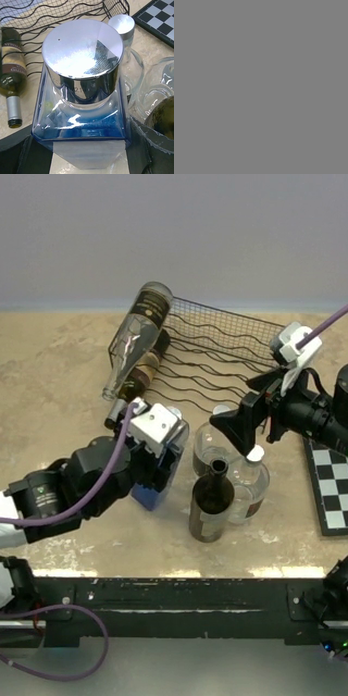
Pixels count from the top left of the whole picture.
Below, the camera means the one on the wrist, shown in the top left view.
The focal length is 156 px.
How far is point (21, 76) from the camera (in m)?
0.385
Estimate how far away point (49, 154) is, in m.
0.117
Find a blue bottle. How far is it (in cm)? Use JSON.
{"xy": [82, 109], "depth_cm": 8.1}
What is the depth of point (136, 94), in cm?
29.4
